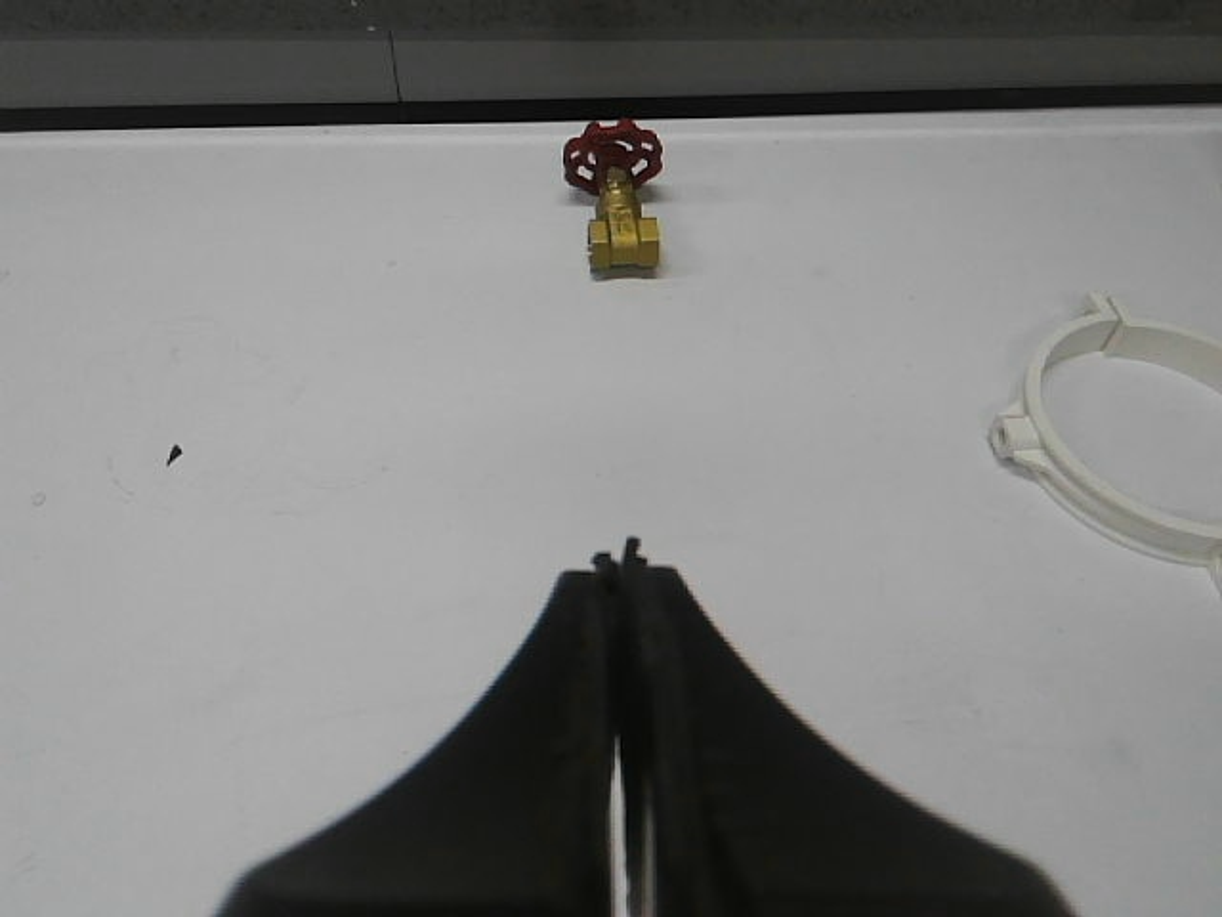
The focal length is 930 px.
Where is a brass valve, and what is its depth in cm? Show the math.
Pixel: (613, 161)
Edges: (611, 127), (611, 268)
Span in the image = 268 - 127 = 141 px
Physical span ≈ 7.3 cm
Distance = focal length * physical span / span in the image = 930 * 7.3 / 141 = 48.1 cm
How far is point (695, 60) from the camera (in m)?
0.538
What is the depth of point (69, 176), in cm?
50.3
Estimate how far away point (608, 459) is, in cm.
39.7
